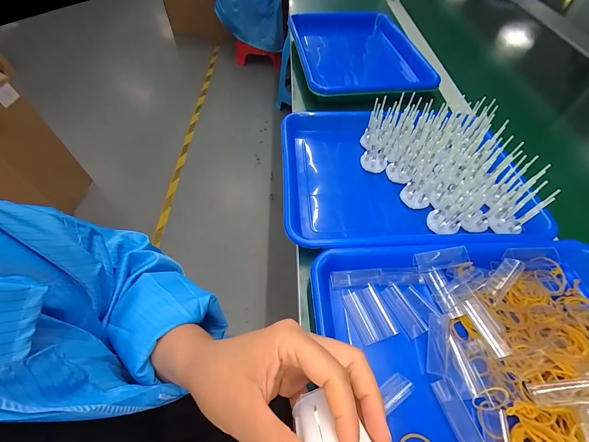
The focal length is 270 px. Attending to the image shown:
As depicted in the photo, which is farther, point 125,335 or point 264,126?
point 264,126

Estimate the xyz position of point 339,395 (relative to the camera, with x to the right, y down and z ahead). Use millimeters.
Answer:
(25, 97, 152)

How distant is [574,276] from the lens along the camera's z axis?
0.314 meters

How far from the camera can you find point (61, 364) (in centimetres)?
16.7

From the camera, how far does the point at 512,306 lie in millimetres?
285

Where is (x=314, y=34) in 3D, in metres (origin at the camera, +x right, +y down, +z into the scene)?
(0.051, -0.465, 0.675)

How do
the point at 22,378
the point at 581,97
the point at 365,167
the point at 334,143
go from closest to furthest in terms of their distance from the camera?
the point at 22,378 < the point at 365,167 < the point at 334,143 < the point at 581,97

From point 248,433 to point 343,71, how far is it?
93.5 centimetres

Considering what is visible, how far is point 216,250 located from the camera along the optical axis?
2.161 metres

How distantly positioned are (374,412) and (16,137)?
1.497 m

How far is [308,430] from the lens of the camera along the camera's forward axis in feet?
0.525

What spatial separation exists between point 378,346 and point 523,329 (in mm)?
147

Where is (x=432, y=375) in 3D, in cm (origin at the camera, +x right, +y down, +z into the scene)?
(12.8, 14.3, 25.2)

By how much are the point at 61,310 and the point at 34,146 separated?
1.319 meters

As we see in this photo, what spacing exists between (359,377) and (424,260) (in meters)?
0.171

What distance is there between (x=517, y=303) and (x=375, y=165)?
235 mm

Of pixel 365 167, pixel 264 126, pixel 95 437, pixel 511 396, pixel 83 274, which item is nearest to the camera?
pixel 95 437

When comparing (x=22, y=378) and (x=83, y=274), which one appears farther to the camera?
(x=83, y=274)

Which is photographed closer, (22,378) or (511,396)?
(22,378)

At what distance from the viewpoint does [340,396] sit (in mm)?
151

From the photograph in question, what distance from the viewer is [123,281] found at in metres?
0.276

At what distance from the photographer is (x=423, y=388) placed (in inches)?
9.86

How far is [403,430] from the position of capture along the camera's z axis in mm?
231
